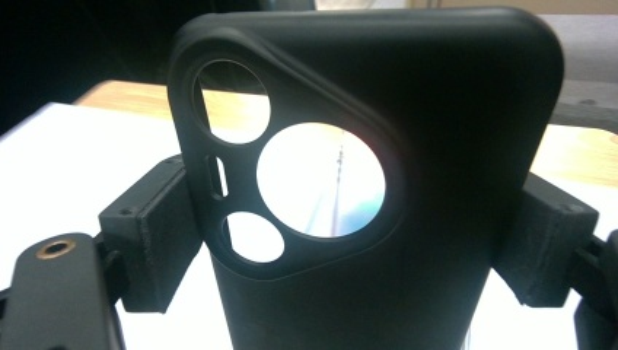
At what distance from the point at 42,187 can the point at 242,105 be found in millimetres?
281

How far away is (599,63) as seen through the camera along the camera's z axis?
142.5cm

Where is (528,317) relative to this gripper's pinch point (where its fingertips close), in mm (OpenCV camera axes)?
(139, 89, 99)

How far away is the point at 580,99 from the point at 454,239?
5.505ft

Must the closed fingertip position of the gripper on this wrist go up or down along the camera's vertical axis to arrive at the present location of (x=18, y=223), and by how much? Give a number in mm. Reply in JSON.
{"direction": "down", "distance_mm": 51}

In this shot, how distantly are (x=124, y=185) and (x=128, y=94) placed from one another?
0.27 metres

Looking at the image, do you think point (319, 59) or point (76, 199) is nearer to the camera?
point (319, 59)

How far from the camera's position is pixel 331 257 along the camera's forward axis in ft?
0.28

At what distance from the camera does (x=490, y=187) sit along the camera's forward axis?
73 millimetres

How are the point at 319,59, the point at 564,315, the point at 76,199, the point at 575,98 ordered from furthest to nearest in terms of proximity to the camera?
the point at 575,98, the point at 76,199, the point at 564,315, the point at 319,59

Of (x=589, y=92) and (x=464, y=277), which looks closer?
(x=464, y=277)

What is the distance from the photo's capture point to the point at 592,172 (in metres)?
0.30

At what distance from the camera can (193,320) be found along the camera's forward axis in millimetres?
254

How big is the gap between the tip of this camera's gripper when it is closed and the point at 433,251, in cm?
4.1

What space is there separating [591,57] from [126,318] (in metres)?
2.01

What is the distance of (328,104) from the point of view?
0.07 metres

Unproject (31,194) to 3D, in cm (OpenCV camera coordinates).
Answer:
(-35.1, 2.5, 39.8)

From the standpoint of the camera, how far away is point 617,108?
1.24 meters

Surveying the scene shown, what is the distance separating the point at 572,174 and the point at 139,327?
1.383 feet

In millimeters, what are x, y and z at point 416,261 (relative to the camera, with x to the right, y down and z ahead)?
(29, 23, 84)

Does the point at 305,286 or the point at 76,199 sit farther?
the point at 76,199

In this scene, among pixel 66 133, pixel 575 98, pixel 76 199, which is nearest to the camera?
pixel 76 199

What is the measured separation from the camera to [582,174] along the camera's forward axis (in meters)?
0.31

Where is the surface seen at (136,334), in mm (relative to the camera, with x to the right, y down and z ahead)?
(-140, 130, 255)

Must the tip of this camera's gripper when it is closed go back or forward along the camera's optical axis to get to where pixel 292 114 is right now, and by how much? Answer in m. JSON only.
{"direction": "back", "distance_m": 0.042}

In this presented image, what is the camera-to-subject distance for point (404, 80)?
6.5 centimetres

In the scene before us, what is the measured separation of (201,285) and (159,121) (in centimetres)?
27.7
